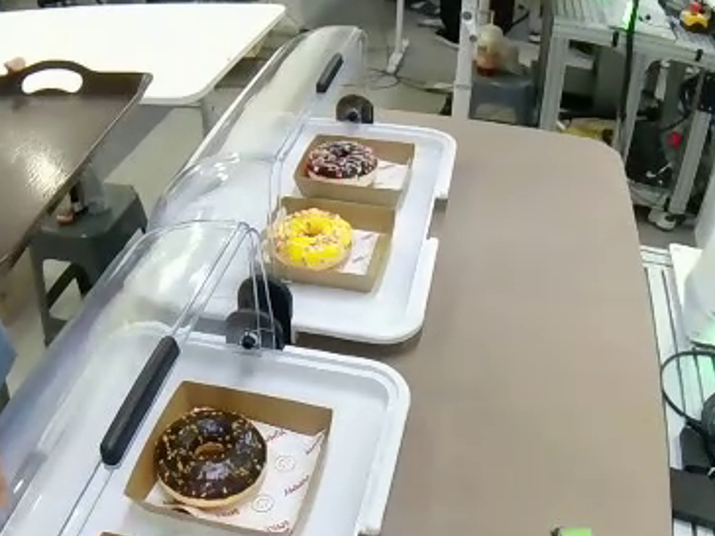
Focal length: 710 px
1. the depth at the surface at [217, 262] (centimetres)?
Roughly 50.8 centimetres.
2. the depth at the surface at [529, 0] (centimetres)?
Roughly 303.2 centimetres.
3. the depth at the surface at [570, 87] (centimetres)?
Roughly 308.9 centimetres.
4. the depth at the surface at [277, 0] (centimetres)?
Roughly 379.2 centimetres.
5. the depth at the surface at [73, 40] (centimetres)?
Roughly 148.3 centimetres.
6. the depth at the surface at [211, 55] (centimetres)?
Roughly 136.5 centimetres.
